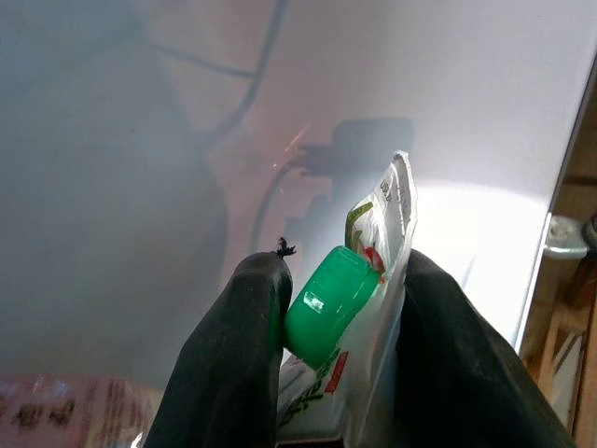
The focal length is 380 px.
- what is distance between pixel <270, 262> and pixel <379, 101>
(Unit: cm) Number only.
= 17.2
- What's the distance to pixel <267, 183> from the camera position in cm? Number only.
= 27.5
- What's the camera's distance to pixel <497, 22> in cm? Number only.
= 16.7
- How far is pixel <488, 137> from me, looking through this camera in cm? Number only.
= 20.6
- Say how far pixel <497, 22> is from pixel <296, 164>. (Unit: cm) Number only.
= 14.9
